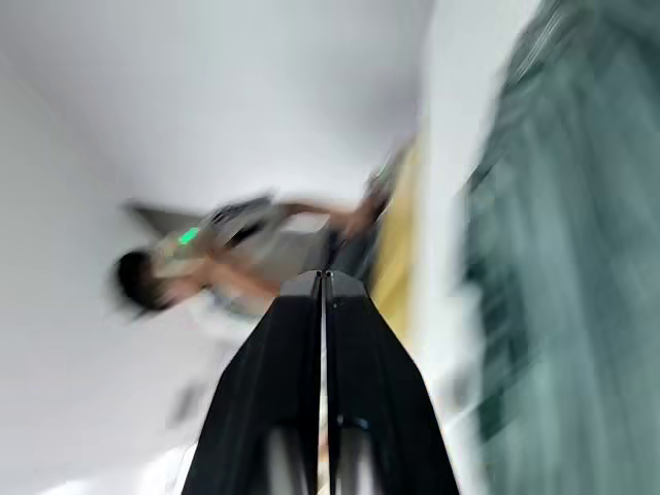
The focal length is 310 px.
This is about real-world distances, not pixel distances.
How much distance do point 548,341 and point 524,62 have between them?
27.5cm

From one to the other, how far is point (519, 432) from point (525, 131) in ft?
0.849

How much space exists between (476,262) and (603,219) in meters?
0.155

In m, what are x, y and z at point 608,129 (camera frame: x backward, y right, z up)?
(-0.197, 0.177, 0.085)

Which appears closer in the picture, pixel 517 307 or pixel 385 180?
pixel 517 307

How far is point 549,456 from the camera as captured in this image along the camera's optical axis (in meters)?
0.197

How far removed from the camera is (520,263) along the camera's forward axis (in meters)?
0.266

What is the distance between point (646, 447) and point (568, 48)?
28.2 centimetres

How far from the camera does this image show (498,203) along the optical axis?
0.318 m

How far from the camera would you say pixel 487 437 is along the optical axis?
26.7 centimetres

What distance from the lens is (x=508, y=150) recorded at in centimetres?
31.3

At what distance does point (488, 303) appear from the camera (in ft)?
1.004

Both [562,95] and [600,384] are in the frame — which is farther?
[562,95]

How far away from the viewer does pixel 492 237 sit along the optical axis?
12.58 inches

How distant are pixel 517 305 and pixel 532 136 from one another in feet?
0.497

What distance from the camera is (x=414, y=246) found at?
24.59 inches

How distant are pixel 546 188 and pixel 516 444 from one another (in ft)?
0.648

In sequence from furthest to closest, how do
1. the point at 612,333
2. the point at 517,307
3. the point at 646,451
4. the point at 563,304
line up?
the point at 517,307 > the point at 563,304 > the point at 612,333 > the point at 646,451

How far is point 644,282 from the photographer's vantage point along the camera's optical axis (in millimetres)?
159

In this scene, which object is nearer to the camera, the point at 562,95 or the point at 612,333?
the point at 612,333

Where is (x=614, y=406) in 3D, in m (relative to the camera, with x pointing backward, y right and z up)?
(-0.162, 0.149, -0.075)

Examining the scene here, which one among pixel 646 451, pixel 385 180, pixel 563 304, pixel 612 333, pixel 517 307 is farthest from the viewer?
pixel 385 180

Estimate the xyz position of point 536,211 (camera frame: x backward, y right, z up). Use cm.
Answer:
(-25.5, 16.8, 4.2)
